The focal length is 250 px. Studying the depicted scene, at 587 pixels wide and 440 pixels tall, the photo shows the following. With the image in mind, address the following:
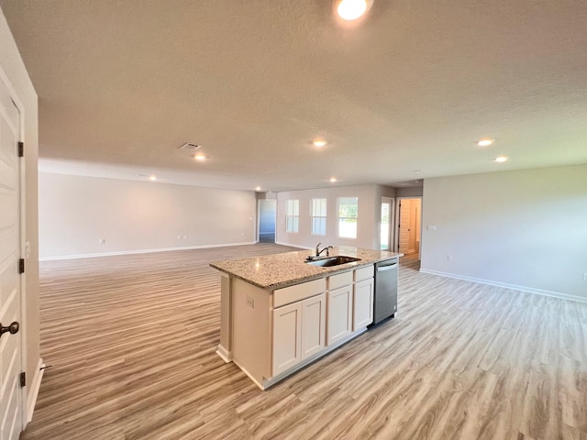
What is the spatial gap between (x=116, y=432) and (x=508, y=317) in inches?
182

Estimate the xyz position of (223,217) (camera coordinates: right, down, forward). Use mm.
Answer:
(-2833, -93, 9930)

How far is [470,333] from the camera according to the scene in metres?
3.03

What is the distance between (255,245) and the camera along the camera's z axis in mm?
10383

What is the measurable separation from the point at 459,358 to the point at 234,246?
856cm

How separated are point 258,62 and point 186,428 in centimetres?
242

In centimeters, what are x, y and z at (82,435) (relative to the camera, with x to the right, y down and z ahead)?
(-135, 138, 157)

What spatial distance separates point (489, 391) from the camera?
2053mm

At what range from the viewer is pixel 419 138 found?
2.93 meters

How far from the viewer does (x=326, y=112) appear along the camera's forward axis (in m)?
2.23

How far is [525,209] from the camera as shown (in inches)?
186

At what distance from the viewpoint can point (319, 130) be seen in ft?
8.93

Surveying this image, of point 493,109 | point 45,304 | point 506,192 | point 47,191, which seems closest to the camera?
point 493,109

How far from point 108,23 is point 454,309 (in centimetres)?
484

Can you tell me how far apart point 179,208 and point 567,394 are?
9.51 meters

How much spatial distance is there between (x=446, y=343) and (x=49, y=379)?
12.6 ft

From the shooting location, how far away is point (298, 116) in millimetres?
2352

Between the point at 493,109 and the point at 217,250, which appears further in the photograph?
the point at 217,250

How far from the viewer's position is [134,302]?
3807 millimetres

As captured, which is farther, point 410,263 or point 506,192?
point 410,263

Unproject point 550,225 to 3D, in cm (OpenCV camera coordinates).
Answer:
(466, 9, 446)

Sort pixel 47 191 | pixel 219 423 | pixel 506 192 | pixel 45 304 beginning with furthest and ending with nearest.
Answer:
pixel 47 191, pixel 506 192, pixel 45 304, pixel 219 423
